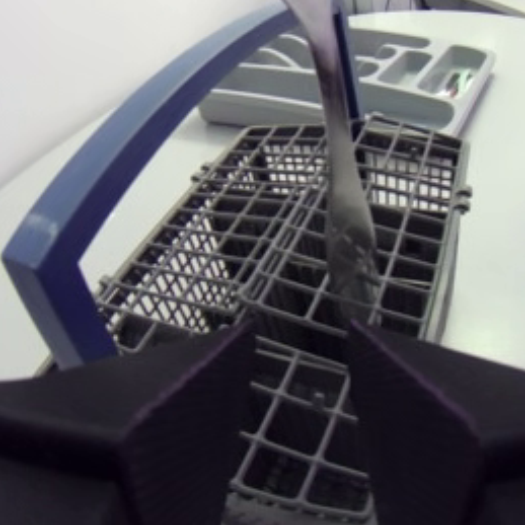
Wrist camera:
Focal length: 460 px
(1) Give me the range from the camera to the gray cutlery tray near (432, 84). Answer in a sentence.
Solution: The camera's distance to the gray cutlery tray near (432, 84) comes out to 56.2 centimetres.
